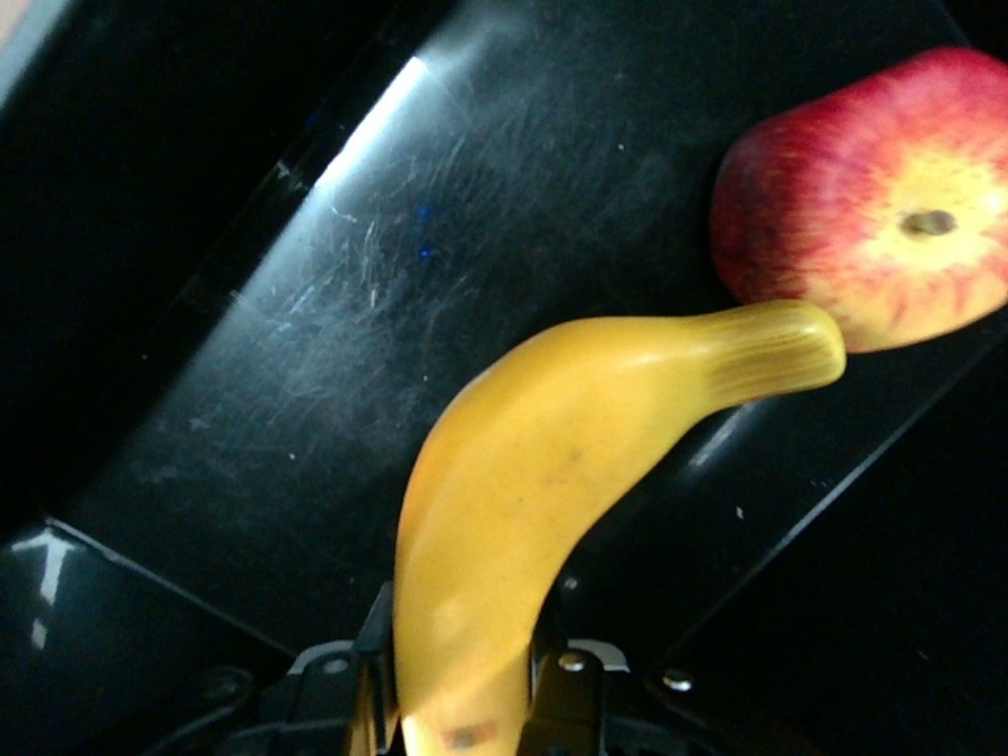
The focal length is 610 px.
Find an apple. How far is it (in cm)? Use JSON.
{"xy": [881, 207], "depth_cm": 12.8}
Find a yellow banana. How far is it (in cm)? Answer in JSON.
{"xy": [536, 504], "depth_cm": 11.3}
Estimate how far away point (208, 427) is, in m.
0.194
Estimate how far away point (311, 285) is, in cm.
18.4
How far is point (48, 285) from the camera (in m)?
0.117
